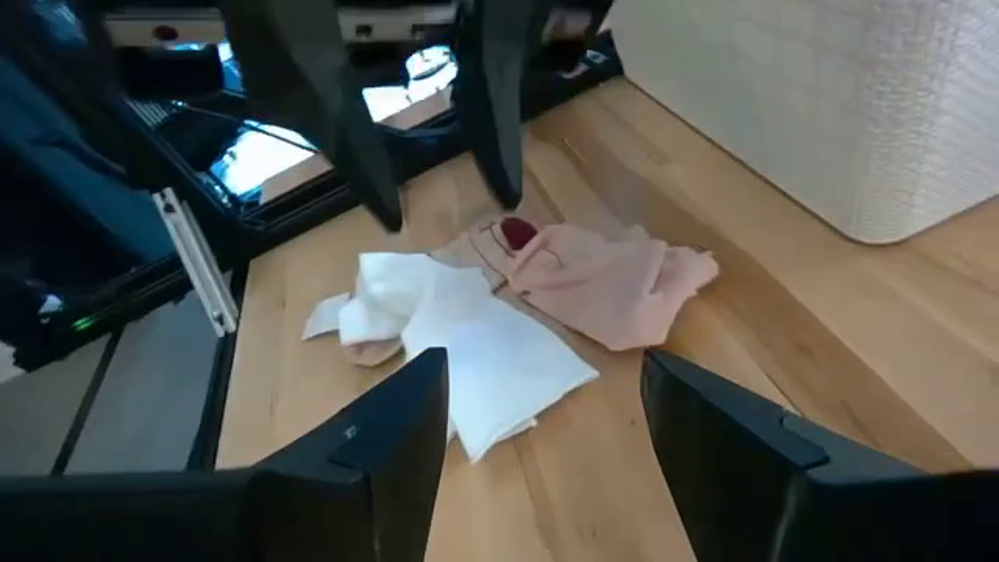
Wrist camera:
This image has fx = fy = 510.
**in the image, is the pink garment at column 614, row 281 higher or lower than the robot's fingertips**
higher

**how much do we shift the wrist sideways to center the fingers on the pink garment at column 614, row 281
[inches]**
right by 2.3 in

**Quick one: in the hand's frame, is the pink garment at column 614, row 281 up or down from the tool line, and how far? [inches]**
down by 2.4 in

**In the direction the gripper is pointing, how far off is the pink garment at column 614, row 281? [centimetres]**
21.5 cm

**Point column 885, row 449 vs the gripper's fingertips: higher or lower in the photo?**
lower

